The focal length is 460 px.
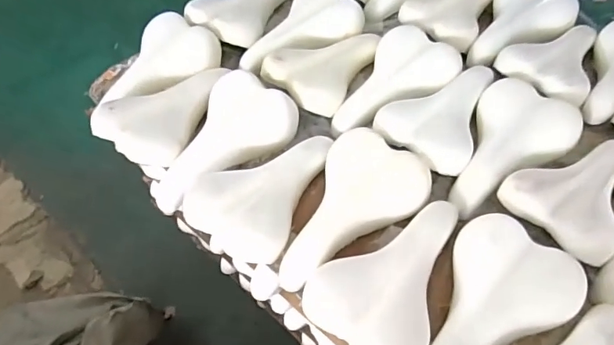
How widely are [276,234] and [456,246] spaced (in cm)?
24.6

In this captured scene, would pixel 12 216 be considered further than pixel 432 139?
Yes

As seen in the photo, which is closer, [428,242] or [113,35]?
[428,242]

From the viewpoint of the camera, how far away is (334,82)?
797 millimetres

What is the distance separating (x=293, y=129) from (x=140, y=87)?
0.298 meters

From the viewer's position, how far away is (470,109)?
28.43 inches

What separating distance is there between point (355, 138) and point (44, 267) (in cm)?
121.5

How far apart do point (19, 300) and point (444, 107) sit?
4.400ft

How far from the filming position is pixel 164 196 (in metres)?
0.734

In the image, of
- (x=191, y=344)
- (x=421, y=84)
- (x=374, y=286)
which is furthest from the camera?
(x=191, y=344)

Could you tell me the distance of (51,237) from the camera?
5.058ft

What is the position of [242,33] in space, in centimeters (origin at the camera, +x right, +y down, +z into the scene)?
(-12.2, -26.6, 88.2)

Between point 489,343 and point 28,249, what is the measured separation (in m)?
1.479

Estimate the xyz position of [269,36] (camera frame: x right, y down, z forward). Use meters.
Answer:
(-0.070, -0.261, 0.884)

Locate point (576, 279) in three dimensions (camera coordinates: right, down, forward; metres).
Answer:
(0.320, 0.127, 0.542)

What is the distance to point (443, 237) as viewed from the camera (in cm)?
61.4

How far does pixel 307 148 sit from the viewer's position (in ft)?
2.350

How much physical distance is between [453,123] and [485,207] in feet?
0.451

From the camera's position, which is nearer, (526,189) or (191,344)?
(526,189)

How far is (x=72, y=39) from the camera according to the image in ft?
7.176

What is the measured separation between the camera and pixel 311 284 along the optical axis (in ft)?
1.917

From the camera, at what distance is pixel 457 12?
2.854 feet

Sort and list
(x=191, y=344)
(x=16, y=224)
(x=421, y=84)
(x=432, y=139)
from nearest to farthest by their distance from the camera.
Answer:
1. (x=432, y=139)
2. (x=421, y=84)
3. (x=191, y=344)
4. (x=16, y=224)
